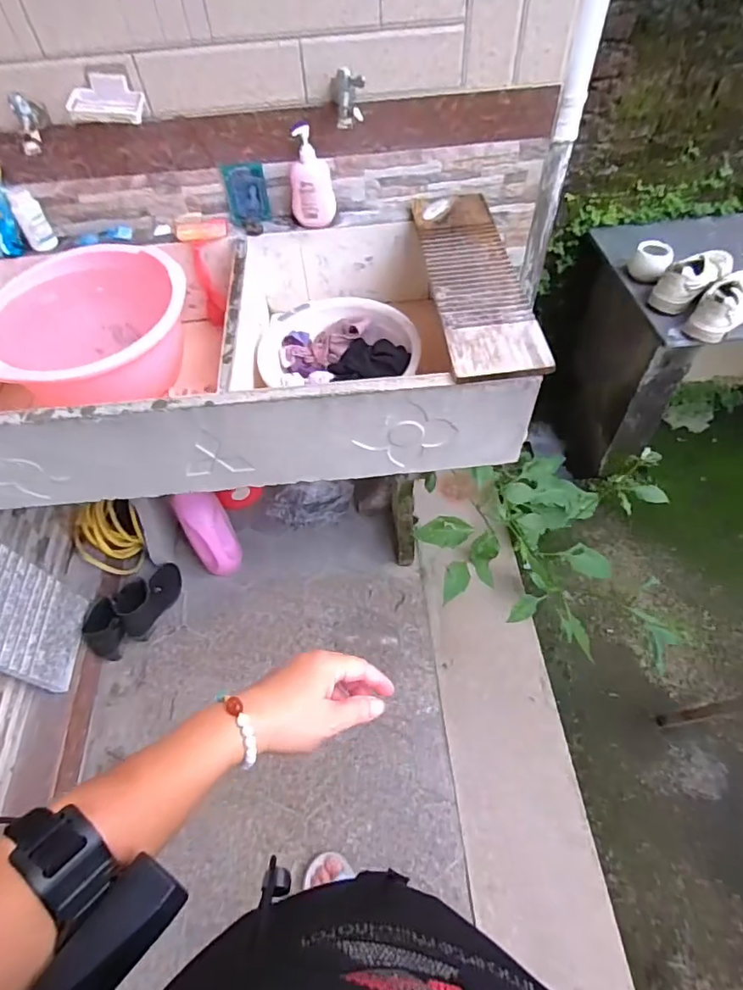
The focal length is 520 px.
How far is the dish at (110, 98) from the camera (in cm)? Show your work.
Opposite edges: (66, 101), (146, 104)
True size across the view ≈ 15.0 cm
Apparent size = sqrt((146 - 66)^2 + (104 - 101)^2) = 80 px
Distance from the camera = focal length * true size / apparent size = 520 * 15.0 / 80 = 97.5 cm
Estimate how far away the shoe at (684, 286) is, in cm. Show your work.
Opposite edges: (652, 309), (723, 250)
True size across the view ≈ 23.1 cm
Apparent size = sqrt((723 - 652)^2 + (309 - 250)^2) = 92 px
Distance from the camera = focal length * true size / apparent size = 520 * 23.1 / 92 = 130.6 cm
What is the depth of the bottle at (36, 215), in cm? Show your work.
Opposite edges: (15, 187), (50, 252)
True size across the view ≈ 16.3 cm
Apparent size = sqrt((50 - 15)^2 + (252 - 187)^2) = 74 px
Distance from the camera = focal length * true size / apparent size = 520 * 16.3 / 74 = 114.5 cm
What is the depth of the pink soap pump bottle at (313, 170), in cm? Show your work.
Opposite edges: (307, 124), (312, 229)
True size across the view ≈ 22.5 cm
Apparent size = sqrt((312 - 307)^2 + (229 - 124)^2) = 105 px
Distance from the camera = focal length * true size / apparent size = 520 * 22.5 / 105 = 111.4 cm
